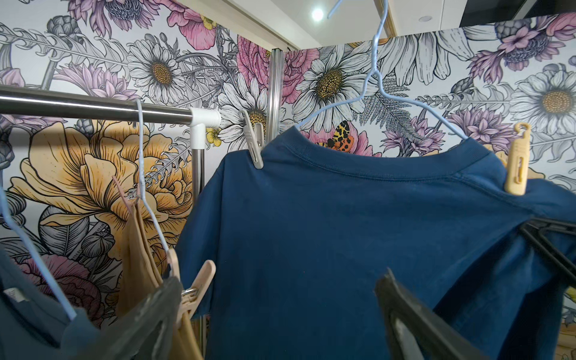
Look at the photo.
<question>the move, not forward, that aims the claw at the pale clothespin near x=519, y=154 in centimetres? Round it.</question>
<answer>22 cm to the right and 2 cm up in the gripper's own frame.</answer>
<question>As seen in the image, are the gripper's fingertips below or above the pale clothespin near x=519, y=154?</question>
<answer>In the image, the gripper's fingertips are below the pale clothespin near x=519, y=154.</answer>
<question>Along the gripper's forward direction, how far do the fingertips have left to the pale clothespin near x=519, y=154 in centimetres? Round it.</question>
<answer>About 12 cm, forward only.</answer>
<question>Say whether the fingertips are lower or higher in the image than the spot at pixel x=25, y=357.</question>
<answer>In the image, the fingertips appear higher than the spot at pixel x=25, y=357.</answer>
